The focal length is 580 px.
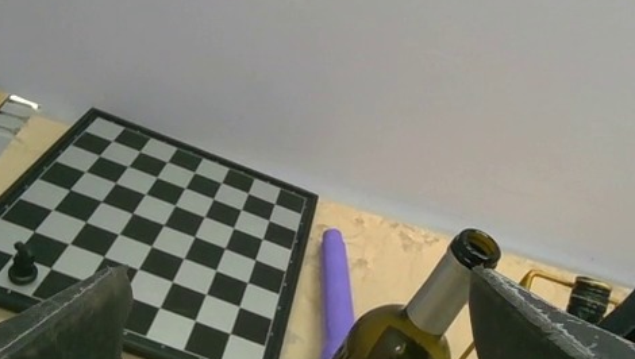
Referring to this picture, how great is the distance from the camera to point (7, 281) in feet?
1.687

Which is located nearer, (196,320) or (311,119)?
(196,320)

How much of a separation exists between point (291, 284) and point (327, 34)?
303mm

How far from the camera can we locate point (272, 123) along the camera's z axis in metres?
0.777

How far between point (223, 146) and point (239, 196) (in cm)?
10.9

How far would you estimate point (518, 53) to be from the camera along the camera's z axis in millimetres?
719

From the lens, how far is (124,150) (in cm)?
70.8

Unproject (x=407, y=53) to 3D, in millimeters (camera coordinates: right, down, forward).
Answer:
(112, -157, 721)

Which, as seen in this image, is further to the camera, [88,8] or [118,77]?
[118,77]

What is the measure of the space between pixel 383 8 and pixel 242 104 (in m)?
0.217

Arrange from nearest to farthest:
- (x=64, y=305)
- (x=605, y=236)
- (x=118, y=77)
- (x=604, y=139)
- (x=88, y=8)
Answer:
(x=64, y=305) < (x=88, y=8) < (x=118, y=77) < (x=604, y=139) < (x=605, y=236)

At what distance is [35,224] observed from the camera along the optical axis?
57.2cm

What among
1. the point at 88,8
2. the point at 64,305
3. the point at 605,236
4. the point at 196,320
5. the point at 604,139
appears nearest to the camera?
the point at 64,305

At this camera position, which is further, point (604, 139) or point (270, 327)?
point (604, 139)

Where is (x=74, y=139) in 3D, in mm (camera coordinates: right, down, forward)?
(-286, -47, 691)

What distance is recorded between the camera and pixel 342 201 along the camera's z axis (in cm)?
82.4

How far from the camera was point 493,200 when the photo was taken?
2.784ft

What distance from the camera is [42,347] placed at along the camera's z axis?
0.328 ft

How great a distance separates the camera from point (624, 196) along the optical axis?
2.766ft

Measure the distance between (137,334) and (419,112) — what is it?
448mm

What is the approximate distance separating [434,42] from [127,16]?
37.2 cm

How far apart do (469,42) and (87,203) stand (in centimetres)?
48.2

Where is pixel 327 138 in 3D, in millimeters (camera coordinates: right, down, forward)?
(14, -56, 790)
